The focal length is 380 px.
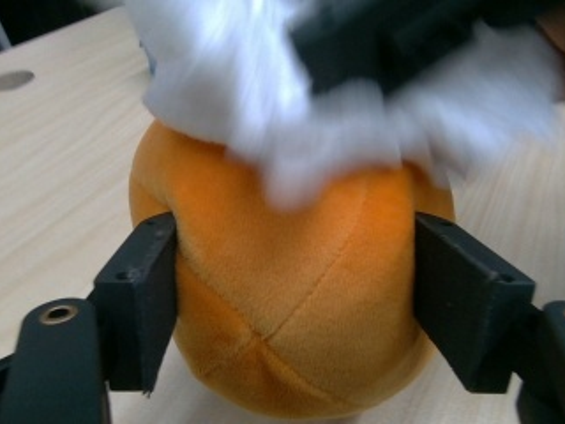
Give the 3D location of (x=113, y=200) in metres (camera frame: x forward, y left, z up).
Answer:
(0.251, 0.114, 0.008)

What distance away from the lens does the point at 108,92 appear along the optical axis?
14.15 inches

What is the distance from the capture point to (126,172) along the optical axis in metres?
0.273

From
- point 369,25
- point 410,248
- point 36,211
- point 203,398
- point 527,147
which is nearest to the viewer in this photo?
point 369,25

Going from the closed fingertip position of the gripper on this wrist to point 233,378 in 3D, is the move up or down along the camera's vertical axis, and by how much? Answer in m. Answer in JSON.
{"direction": "down", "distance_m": 0.030}

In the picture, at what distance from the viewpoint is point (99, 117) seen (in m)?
0.326

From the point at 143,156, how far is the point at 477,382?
0.293 ft

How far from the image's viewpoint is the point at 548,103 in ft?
0.272

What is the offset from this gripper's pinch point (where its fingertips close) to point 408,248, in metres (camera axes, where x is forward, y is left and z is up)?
(-0.025, -0.025, -0.002)

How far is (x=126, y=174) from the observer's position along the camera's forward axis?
271 mm

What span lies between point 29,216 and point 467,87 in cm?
26.1

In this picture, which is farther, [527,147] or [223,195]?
[527,147]

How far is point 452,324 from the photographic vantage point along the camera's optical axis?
8.0 centimetres

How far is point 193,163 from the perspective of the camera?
85mm

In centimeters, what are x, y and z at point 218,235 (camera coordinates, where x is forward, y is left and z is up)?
(8.0, 1.4, -0.5)

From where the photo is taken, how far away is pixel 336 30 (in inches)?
2.58

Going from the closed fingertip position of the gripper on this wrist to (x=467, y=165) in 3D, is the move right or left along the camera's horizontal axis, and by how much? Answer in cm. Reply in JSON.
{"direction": "right", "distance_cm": 3.6}

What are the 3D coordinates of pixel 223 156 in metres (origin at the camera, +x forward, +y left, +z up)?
(0.083, 0.013, 0.012)

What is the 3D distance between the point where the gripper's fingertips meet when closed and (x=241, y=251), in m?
0.036

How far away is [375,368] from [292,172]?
4.7 cm

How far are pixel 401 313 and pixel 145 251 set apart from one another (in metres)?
0.057

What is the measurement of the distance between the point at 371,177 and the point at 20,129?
1.125 feet

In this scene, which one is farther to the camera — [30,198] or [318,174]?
[30,198]

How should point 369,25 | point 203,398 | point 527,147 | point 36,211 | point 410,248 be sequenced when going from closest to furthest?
point 369,25, point 410,248, point 203,398, point 36,211, point 527,147

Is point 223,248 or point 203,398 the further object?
point 203,398

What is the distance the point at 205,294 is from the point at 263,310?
14 millimetres

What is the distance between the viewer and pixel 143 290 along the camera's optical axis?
6.6 cm
